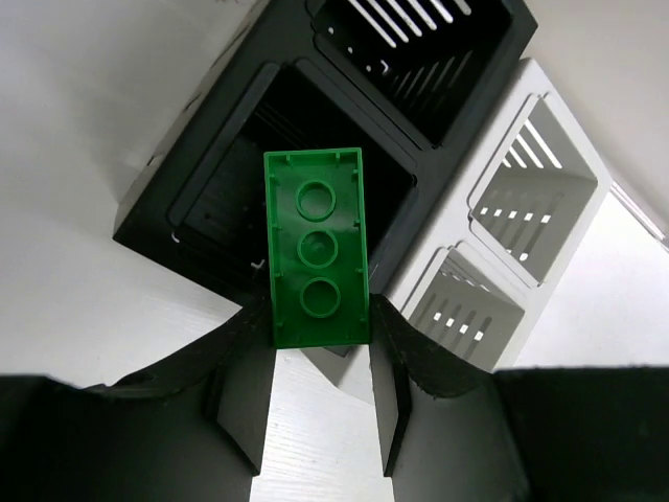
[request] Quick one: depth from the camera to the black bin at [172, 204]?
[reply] 14.0 centimeters
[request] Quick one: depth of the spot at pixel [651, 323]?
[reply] 57.7 centimeters
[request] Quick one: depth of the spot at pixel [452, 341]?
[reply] 26.9 centimeters
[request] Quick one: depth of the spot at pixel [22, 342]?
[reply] 23.7 centimeters
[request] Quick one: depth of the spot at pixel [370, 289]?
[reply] 18.4 centimeters
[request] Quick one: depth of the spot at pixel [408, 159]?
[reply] 18.0 centimeters
